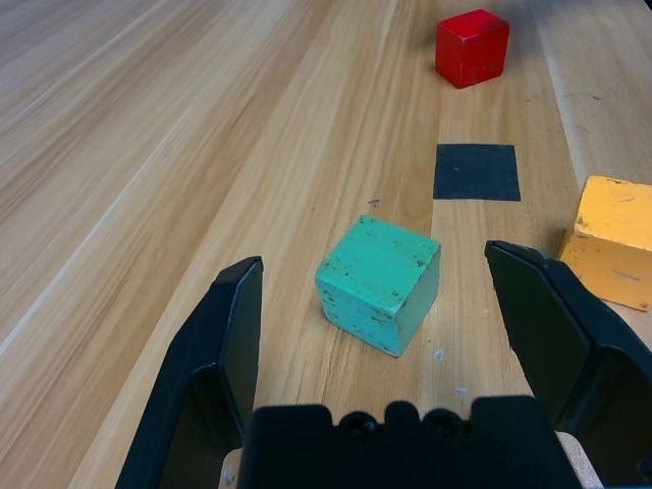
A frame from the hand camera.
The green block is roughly 6 centimeters across.
